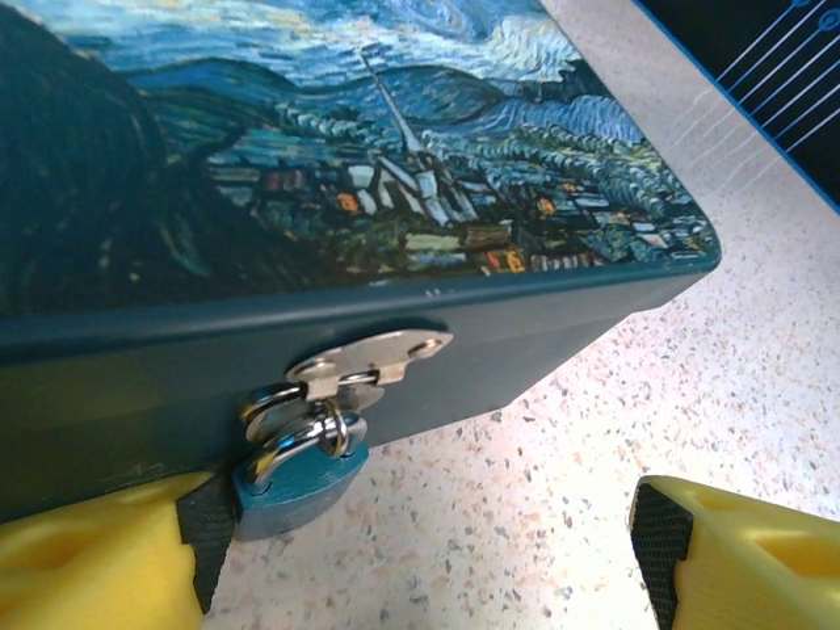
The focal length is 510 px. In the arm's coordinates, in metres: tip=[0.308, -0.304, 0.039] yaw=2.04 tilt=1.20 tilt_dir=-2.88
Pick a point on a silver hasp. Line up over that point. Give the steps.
Silver hasp: pixel (369, 361)
Going straight down, the gripper lands at: (365, 540)
Offset right in the image ≈ -0.024 m
Offset up in the image ≈ 0.006 m
Image right, in the arm's axes = (cos(yaw), sin(yaw)) = (cos(2.04), sin(2.04)) = (-0.452, 0.892)
Image up, in the arm's axes = (-sin(yaw), cos(yaw)) = (-0.892, -0.452)
Move = offset right × image right + offset up × image up = -0.024 × (-0.452, 0.892) + 0.006 × (-0.892, -0.452) = (0.005, -0.024) m
New position = tip + move = (0.308, -0.304) + (0.005, -0.024) = (0.313, -0.328) m
Distance to move = √(0.005² + (-0.024)²) = 0.025 m
Lined up already (within 0.02 m)? 0.025 ≥ 0.02, so no
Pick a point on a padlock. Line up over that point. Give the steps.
Padlock: pixel (299, 475)
Going straight down, the gripper lands at: (365, 540)
Offset right in the image ≈ -0.022 m
Offset up in the image ≈ 0.002 m
Image right, in the arm's axes = (cos(yaw), sin(yaw)) = (cos(2.04), sin(2.04)) = (-0.452, 0.892)
Image up, in the arm's axes = (-sin(yaw), cos(yaw)) = (-0.892, -0.452)
Move = offset right × image right + offset up × image up = -0.022 × (-0.452, 0.892) + 0.002 × (-0.892, -0.452) = (0.008, -0.021) m
New position = tip + move = (0.308, -0.304) + (0.008, -0.021) = (0.316, -0.325) m
Distance to move = √(0.008² + (-0.021)²) = 0.022 m
Lined up already (within 0.02 m)? 0.022 ≥ 0.02, so no
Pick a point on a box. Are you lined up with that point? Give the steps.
Box: pixel (394, 197)
Going straight down, the gripper lands at: (365, 540)
Offset right in the image ≈ -0.027 m (measured parallel to the ground, though from here the point appears right of the landing spot)
Offset up in the image ≈ 0.024 m
Image right, in the arm's axes = (cos(yaw), sin(yaw)) = (cos(2.04), sin(2.04)) = (-0.452, 0.892)
Image up, in the arm's axes = (-sin(yaw), cos(yaw)) = (-0.892, -0.452)
Move = offset right × image right + offset up × image up = -0.027 × (-0.452, 0.892) + 0.024 × (-0.892, -0.452) = (-0.009, -0.035) m
New position = tip + move = (0.308, -0.304) + (-0.009, -0.035) = (0.299, -0.339) m
Distance to move = √((-0.009)² + (-0.035)²) = 0.036 m
Lined up (within 0.02 m)? 0.036 ≥ 0.02, so no
